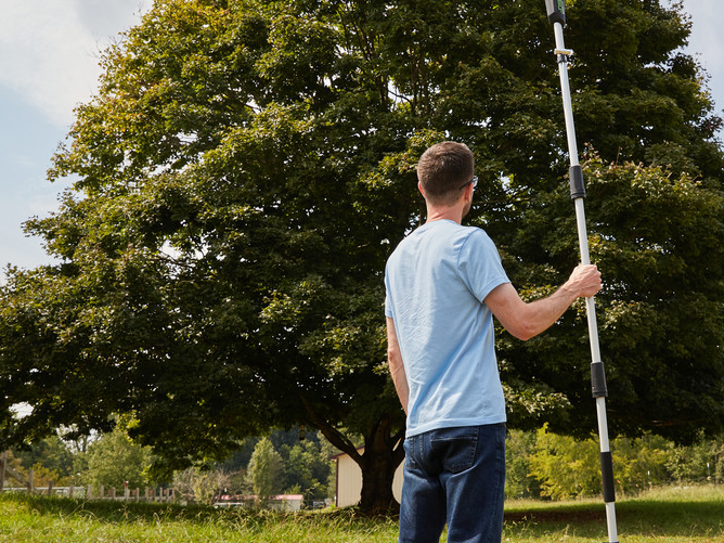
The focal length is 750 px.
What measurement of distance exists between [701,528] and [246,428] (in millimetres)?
9467

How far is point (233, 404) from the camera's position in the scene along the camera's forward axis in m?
14.8

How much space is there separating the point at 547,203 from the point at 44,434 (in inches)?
431

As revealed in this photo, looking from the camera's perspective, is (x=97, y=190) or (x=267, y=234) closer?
(x=267, y=234)

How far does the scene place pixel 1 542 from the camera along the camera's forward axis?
8.84 m

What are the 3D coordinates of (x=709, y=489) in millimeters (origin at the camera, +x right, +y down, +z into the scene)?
(12806, 8045, 26137)

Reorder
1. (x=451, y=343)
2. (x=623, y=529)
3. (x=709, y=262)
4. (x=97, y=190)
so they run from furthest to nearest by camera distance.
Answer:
(x=97, y=190) → (x=709, y=262) → (x=623, y=529) → (x=451, y=343)

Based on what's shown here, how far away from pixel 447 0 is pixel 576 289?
12940 millimetres

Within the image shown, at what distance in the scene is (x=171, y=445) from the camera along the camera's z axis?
1722 cm

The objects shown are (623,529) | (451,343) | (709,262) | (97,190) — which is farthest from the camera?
(97,190)

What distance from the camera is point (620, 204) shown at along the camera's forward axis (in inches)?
477

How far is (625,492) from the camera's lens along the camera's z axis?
28.6 metres

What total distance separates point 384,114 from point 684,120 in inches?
270

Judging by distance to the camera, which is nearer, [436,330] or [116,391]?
[436,330]

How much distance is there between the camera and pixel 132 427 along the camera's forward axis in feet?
56.0

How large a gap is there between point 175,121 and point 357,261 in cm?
456

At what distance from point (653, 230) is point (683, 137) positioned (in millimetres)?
3782

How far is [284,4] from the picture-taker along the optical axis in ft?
51.7

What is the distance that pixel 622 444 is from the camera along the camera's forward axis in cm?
4905

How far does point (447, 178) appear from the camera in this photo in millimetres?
3155

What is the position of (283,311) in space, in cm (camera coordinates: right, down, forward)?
(-132, 70, 1332)

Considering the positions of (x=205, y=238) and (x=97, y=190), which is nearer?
(x=205, y=238)

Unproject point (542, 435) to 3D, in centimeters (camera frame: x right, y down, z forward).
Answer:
(1223, 1106, 4941)
